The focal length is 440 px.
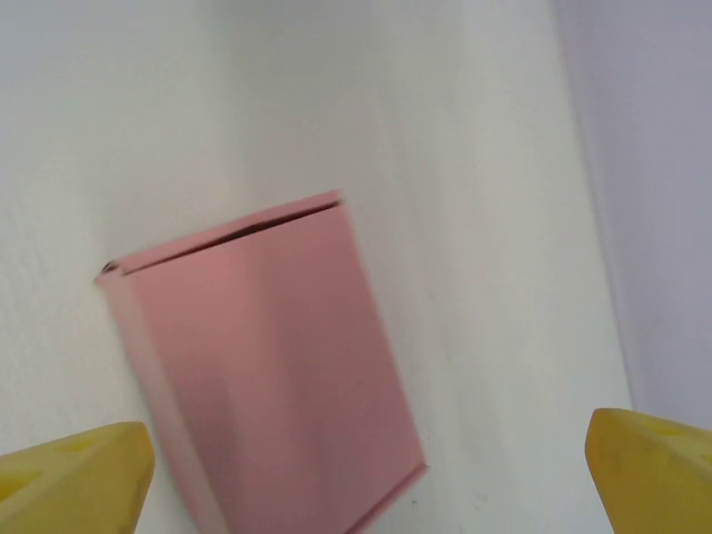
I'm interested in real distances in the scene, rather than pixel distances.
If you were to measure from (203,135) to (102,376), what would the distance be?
0.382ft

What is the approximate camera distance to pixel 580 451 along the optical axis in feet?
1.32

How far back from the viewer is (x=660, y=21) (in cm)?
39.2

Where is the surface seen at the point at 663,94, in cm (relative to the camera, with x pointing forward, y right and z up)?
(40.3, 28.6, 16.2)

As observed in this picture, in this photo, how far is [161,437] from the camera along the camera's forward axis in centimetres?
18.1

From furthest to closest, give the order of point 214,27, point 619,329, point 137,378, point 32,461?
point 619,329 > point 214,27 > point 137,378 > point 32,461

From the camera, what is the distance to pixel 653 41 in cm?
39.9

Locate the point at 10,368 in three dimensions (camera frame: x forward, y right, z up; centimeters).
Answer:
(15.8, -12.8, -3.7)

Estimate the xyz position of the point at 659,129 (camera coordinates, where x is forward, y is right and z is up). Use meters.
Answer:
(0.412, 0.288, 0.132)

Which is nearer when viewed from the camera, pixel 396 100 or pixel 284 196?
pixel 284 196

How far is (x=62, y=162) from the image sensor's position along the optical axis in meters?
0.17

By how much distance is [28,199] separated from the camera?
0.16m

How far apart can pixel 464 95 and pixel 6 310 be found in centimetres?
31.3

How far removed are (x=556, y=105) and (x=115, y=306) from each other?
422 millimetres

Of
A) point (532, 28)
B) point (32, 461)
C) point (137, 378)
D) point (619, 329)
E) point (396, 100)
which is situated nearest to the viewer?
point (32, 461)

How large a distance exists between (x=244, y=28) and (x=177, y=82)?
51 mm

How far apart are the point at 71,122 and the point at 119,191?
0.104ft

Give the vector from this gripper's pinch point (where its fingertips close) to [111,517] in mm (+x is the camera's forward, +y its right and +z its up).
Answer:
(-12, -48, -12)

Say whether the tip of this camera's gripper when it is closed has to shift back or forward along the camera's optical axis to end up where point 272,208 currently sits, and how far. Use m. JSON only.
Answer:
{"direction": "forward", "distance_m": 0.116}

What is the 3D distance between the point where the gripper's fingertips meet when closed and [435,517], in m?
0.24

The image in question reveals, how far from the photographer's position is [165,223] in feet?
0.64

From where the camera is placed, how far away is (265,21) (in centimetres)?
23.3

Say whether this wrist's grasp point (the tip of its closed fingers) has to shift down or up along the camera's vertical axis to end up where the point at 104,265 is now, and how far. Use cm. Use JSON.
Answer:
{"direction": "up", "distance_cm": 3.6}

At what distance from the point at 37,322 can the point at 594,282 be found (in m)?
0.46

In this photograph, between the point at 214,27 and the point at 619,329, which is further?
the point at 619,329

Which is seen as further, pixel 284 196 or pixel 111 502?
pixel 284 196

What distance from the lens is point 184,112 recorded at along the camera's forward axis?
7.99 inches
